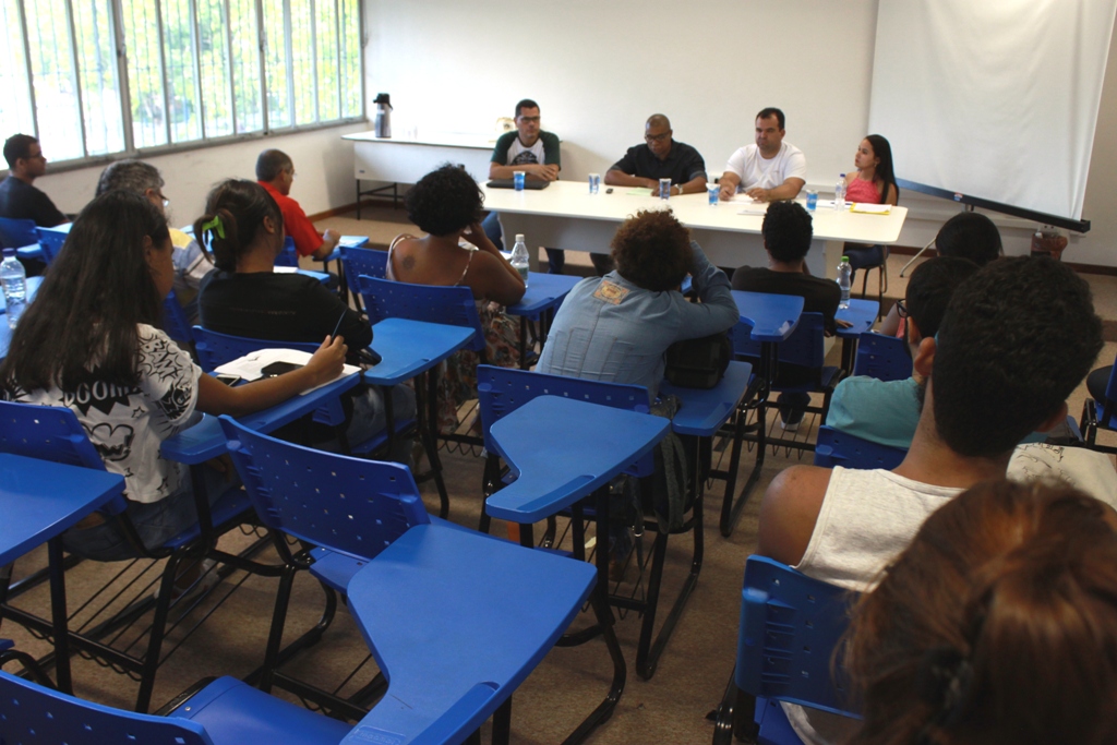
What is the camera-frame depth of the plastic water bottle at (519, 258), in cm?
399.6
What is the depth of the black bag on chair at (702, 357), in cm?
246.5
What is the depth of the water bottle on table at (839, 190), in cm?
523.4
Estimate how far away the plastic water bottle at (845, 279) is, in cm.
407.4
